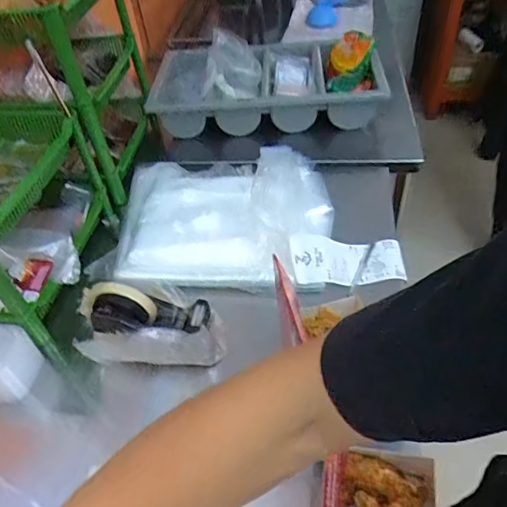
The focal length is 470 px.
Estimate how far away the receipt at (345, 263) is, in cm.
73.0
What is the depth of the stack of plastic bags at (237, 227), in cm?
83.2
